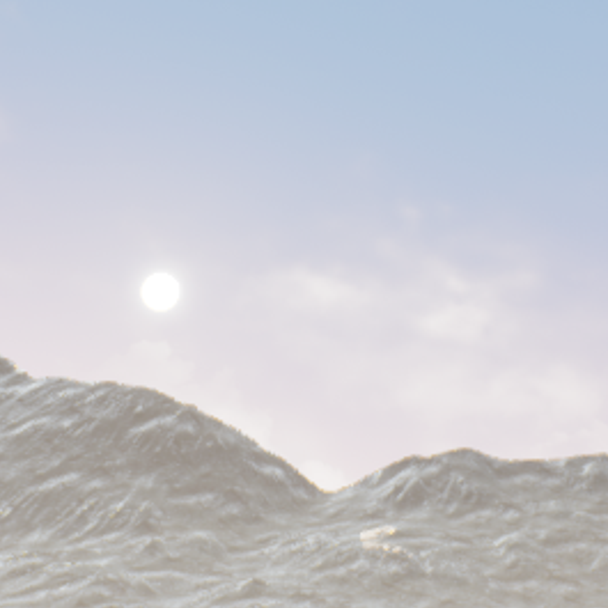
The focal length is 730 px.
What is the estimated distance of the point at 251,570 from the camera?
3306 inches

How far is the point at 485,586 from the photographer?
81.7 meters

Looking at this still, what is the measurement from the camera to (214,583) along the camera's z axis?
78.6 m

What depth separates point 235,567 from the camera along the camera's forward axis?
278ft

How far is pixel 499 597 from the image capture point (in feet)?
261

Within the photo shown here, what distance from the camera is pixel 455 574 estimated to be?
8292cm

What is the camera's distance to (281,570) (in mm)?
82799

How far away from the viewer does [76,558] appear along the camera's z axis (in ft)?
267
